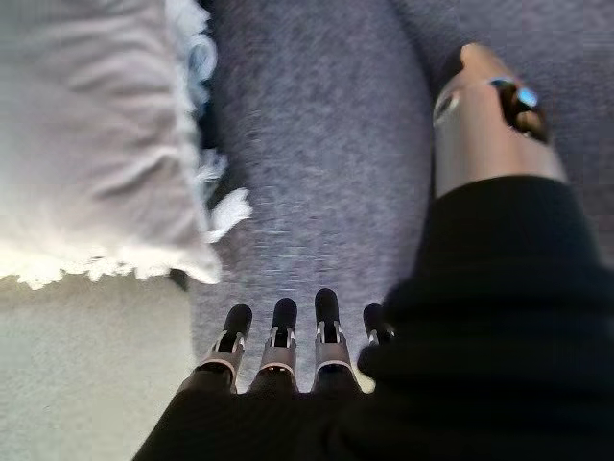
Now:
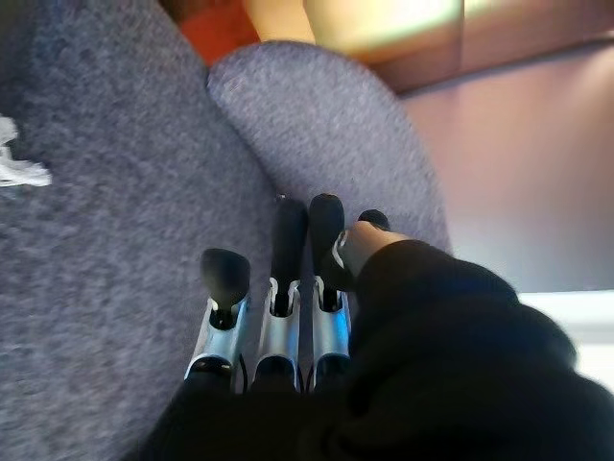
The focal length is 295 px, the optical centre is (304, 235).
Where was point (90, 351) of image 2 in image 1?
[361, 211]
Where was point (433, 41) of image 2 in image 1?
out of view
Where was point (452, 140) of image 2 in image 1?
out of view
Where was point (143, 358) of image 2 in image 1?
[385, 221]
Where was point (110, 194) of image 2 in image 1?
[342, 69]
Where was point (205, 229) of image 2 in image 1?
[395, 104]
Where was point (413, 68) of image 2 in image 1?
out of view
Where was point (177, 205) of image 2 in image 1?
[377, 78]
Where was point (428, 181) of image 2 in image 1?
out of view
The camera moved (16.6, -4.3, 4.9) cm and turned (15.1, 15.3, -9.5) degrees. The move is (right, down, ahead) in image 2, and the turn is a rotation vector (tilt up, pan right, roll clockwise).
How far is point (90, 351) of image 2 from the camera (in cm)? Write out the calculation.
Same point in image 1: (361, 211)
Lens distortion: small
Corrected for the turn = (361, 211) rotated by (-15.1, -15.3, 9.5) degrees = (278, 293)
Parallax in x = 278 - 90 = 188 px
Pixels from centre = 278 - 304 = -26 px
Depth = (focal length · move right - pixels from centre · move ahead) / parallax = (295 · 16.6 - (-26) · 4.9) / 188 = (4897 - (-127.4)) / 188 = 5024.4 / 188 = 26.7 cm
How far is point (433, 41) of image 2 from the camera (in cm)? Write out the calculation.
Same point in image 1: out of view, so can't triangulate
Estimated depth ≈ 90.3 cm
